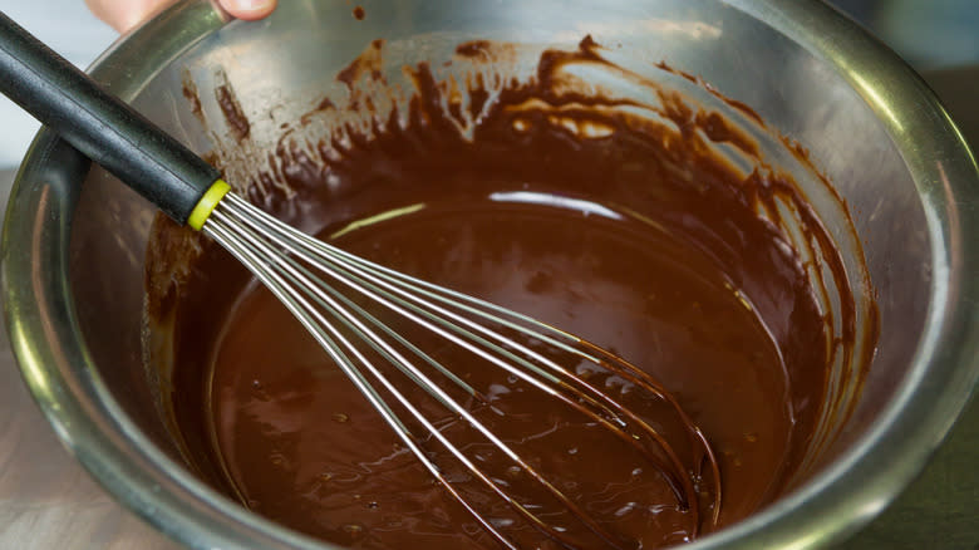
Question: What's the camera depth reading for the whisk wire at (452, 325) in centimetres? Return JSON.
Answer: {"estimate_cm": 31}

